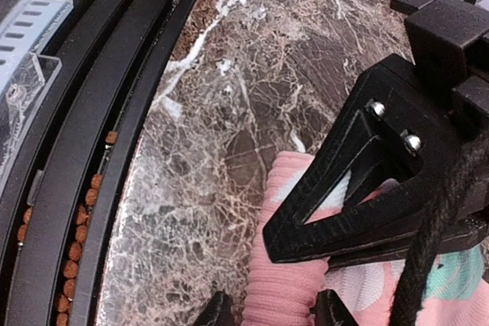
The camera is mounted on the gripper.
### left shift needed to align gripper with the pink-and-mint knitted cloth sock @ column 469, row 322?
no

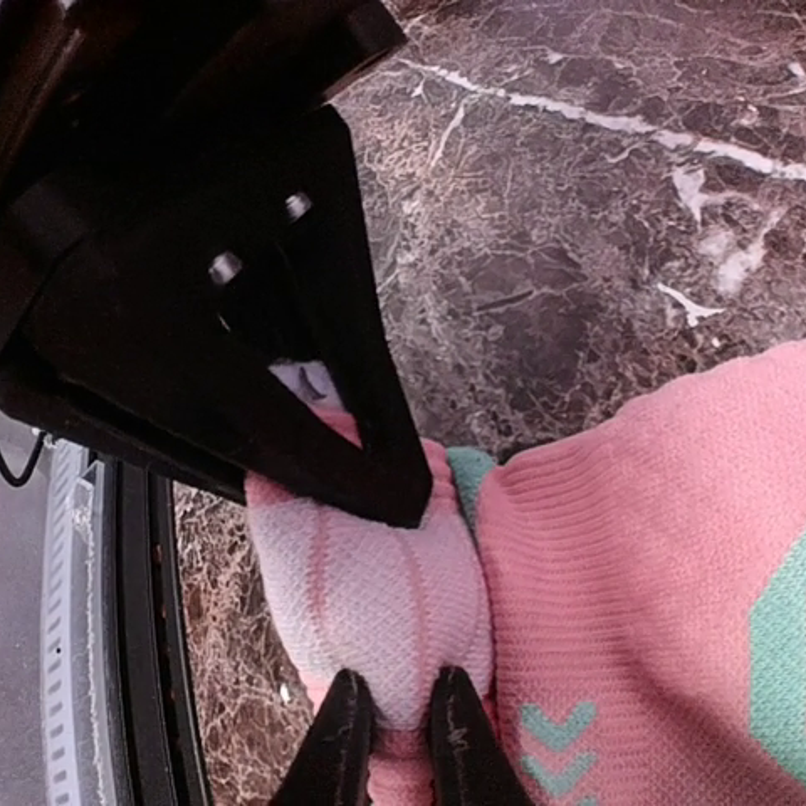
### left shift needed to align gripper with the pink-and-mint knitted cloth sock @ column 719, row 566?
no

